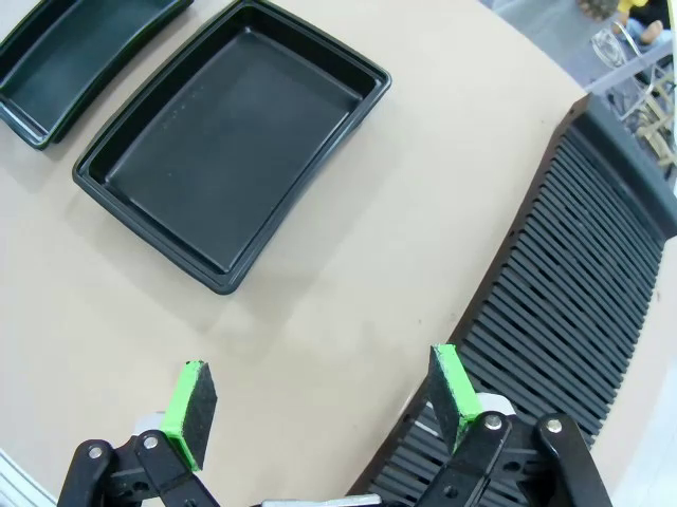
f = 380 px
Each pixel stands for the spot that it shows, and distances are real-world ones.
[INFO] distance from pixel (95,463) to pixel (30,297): 21.3 cm
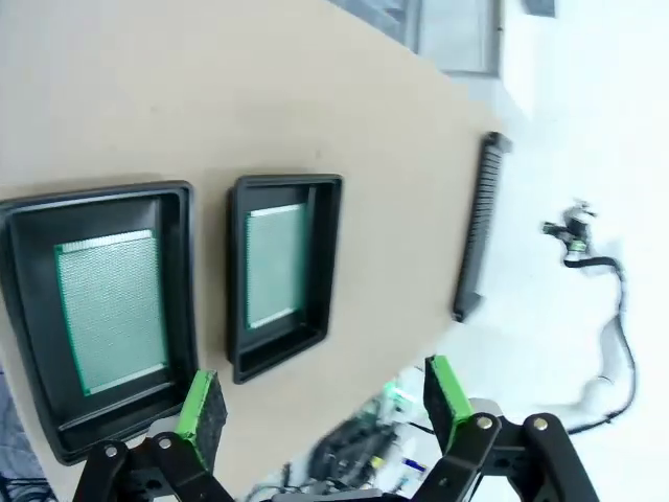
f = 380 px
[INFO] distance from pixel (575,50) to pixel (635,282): 126.4 cm
